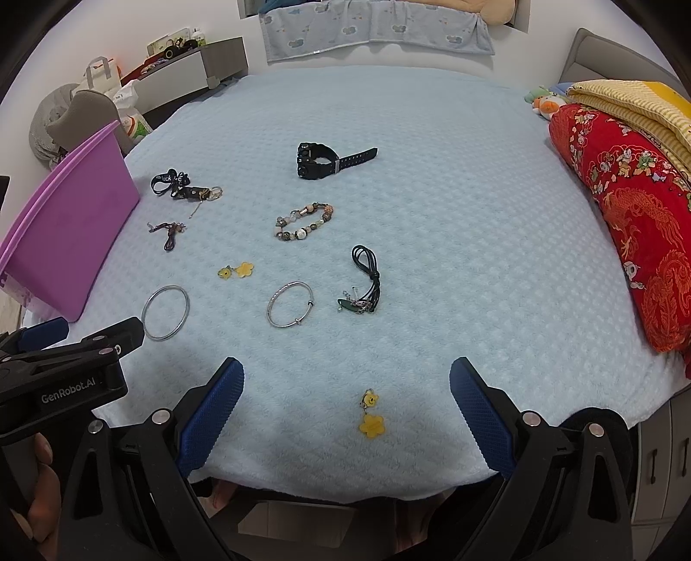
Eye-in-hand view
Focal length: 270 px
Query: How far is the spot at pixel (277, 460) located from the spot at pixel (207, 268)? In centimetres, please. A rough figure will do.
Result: Looks like 23cm.
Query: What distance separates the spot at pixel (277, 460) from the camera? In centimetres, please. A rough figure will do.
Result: 19cm, roughly.
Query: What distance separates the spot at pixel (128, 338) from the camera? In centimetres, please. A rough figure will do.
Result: It's roughly 11cm from the lens.
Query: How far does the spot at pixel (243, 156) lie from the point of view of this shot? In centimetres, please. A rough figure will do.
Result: Its depth is about 43cm.
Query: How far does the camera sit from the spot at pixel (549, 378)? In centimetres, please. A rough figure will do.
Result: I'd estimate 20cm.
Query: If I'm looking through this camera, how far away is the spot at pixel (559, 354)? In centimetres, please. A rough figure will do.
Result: Maybe 21cm.
